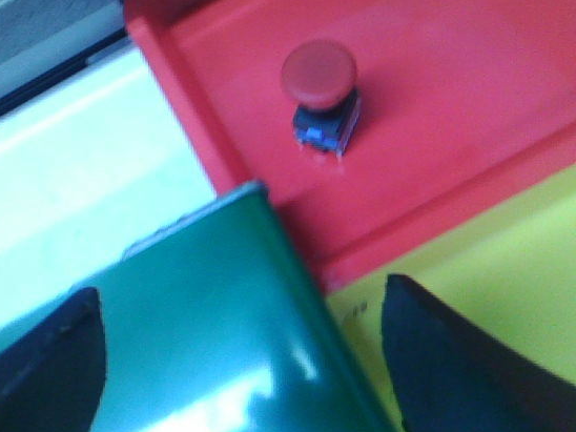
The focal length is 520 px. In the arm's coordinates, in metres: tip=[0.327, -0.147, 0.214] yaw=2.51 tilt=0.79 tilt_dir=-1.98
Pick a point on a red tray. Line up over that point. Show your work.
Red tray: at (457, 28)
Spot straight below the gripper: (309, 359)
Gap right in the picture ≈ 0.102 m
Gap up in the picture ≈ 0.201 m
Picture right, in the arm's axes = (cos(yaw), sin(yaw)) = (cos(2.51), sin(2.51)) = (-0.807, 0.590)
Picture up, in the arm's axes = (-sin(yaw), cos(yaw)) = (-0.590, -0.807)
Move = gap right × picture right + gap up × picture up = 0.102 × (-0.807, 0.590) + 0.201 × (-0.590, -0.807) = (-0.201, -0.102) m
Goal = tip + move = (0.327, -0.147) + (-0.201, -0.102) = (0.126, -0.249) m
Distance to move = √((-0.201)² + (-0.102)²) = 0.225 m
Lined up already (within 0.02 m)? 0.225 ≥ 0.02, so no
